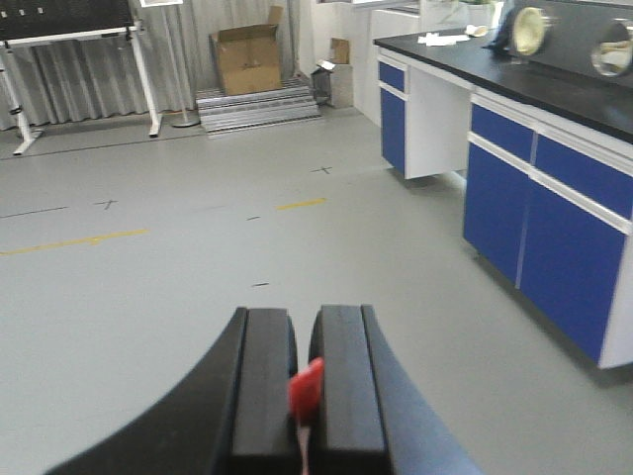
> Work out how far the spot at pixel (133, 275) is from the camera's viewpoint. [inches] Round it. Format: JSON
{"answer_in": 82}
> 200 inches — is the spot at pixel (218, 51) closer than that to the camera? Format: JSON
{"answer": true}
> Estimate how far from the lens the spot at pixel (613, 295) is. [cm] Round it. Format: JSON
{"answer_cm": 123}
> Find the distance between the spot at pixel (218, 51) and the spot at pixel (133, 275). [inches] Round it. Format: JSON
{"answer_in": 94}
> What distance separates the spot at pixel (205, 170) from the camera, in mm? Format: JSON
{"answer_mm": 3144}
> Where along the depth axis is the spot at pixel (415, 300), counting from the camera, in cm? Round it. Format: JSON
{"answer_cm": 178}
